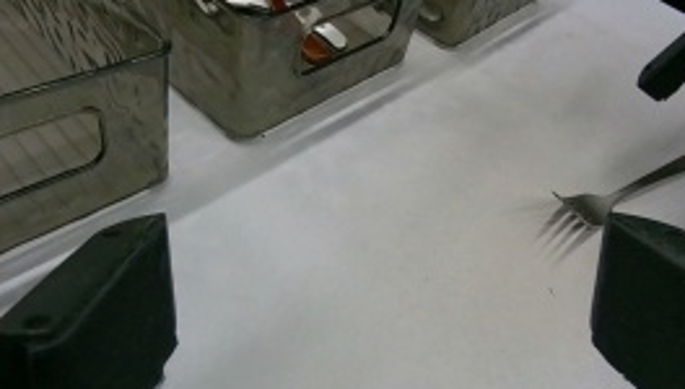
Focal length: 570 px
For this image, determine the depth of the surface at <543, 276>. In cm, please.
28.3 centimeters
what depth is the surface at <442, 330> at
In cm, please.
25.0 centimeters
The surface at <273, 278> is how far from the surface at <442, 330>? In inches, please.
3.1 inches
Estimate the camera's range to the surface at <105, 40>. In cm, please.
26.9 centimeters
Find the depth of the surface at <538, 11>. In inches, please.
18.9 inches
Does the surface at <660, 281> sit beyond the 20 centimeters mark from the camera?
no
